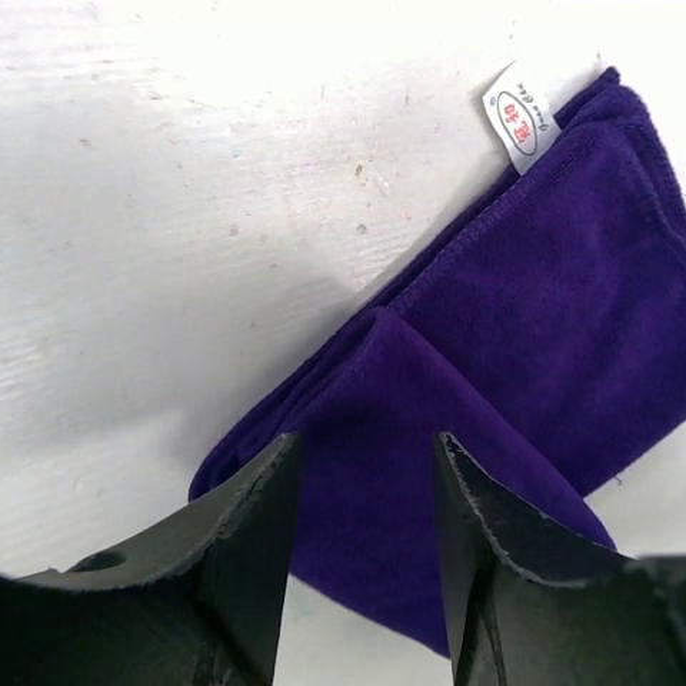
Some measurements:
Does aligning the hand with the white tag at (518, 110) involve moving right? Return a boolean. True
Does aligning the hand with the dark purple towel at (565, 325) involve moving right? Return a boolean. True
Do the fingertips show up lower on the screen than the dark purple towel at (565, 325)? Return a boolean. True.
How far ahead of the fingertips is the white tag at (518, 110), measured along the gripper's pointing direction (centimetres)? 11.3 centimetres.
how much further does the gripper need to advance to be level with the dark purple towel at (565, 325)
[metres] 0.072 metres.
